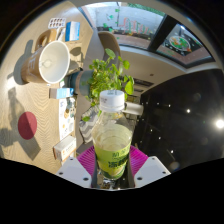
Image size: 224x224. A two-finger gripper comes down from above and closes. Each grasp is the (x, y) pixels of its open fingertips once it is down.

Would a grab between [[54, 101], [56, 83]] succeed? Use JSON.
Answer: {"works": true}

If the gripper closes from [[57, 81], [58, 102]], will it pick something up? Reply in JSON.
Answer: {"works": true}

